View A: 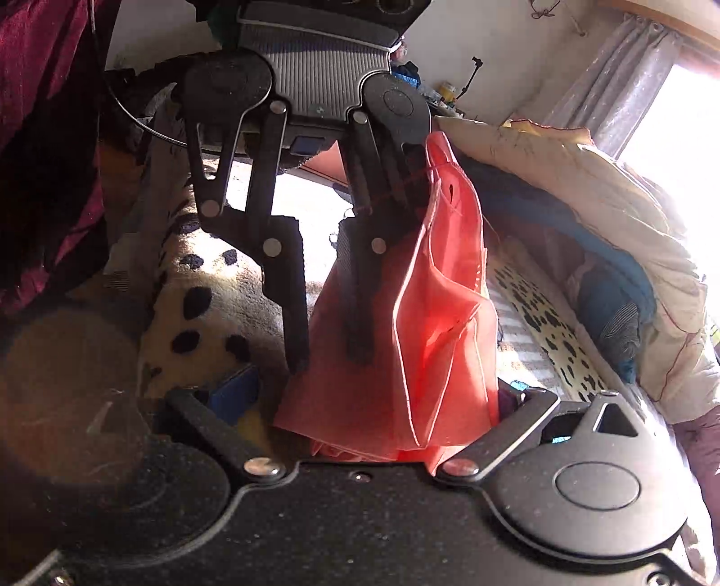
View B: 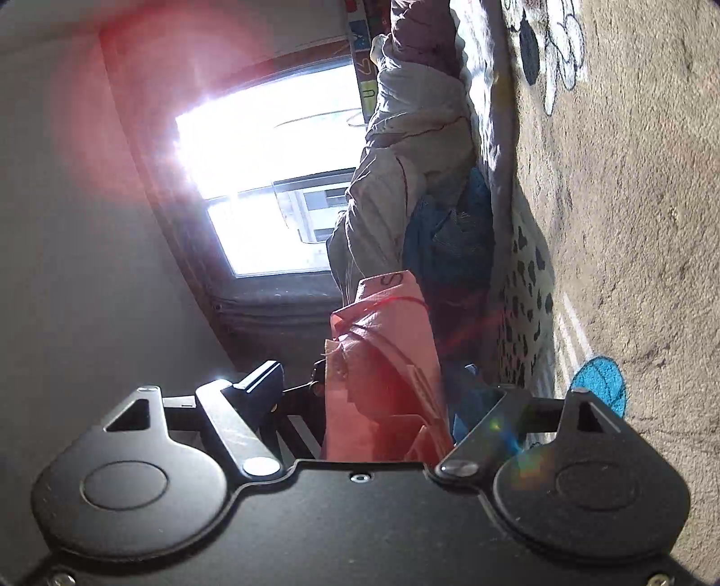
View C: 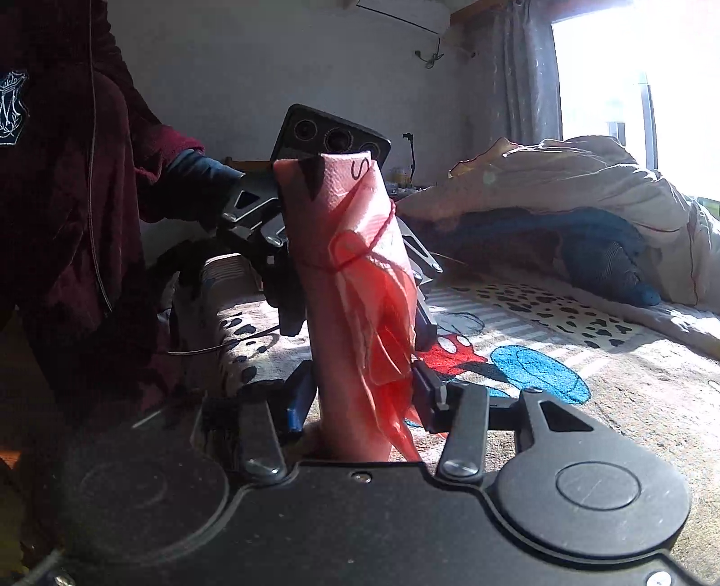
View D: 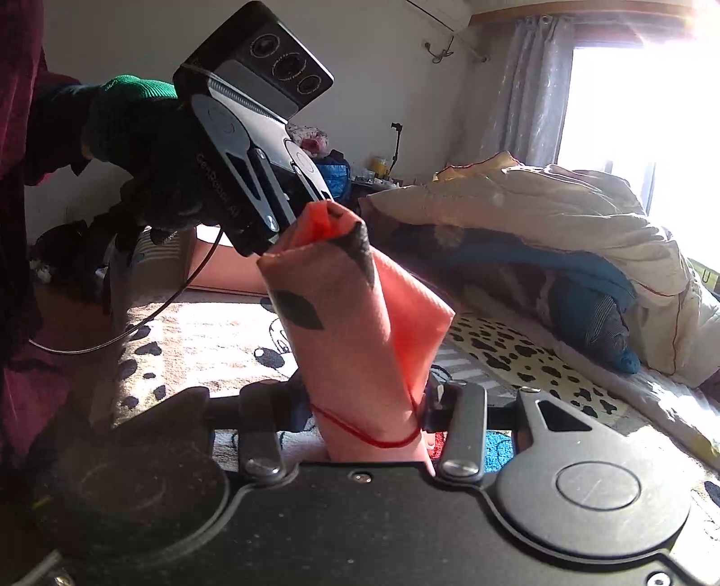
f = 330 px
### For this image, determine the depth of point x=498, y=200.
Approx. 25.4 inches

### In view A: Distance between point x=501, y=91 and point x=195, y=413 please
Approx. 100.2 inches

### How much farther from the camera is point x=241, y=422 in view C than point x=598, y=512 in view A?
1.4 inches

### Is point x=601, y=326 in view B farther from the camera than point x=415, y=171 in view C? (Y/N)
N

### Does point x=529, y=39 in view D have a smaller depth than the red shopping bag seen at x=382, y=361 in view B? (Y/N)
N

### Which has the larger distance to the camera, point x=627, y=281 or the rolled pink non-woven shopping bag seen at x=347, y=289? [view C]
Point x=627, y=281

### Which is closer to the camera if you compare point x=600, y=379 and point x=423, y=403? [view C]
Point x=423, y=403

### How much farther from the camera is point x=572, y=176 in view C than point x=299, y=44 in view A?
17.8 inches

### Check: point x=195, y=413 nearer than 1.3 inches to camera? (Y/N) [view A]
N

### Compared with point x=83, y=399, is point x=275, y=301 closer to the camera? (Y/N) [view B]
N

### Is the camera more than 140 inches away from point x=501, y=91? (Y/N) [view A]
N

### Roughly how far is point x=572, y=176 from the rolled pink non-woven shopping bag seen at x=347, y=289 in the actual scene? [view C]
Approx. 27.5 inches

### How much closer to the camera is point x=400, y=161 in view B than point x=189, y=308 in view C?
5.1 inches

